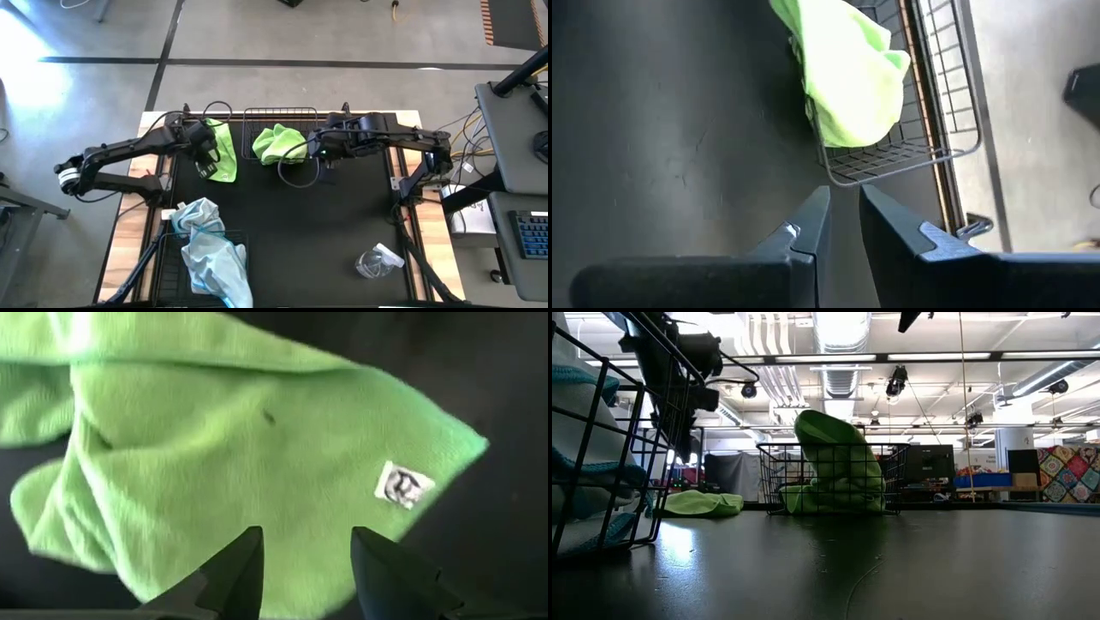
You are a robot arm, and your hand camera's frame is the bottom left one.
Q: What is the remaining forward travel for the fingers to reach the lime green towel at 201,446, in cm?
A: 6.8 cm
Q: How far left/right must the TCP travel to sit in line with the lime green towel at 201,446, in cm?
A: left by 4.8 cm
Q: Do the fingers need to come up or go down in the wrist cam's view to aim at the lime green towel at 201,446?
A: up
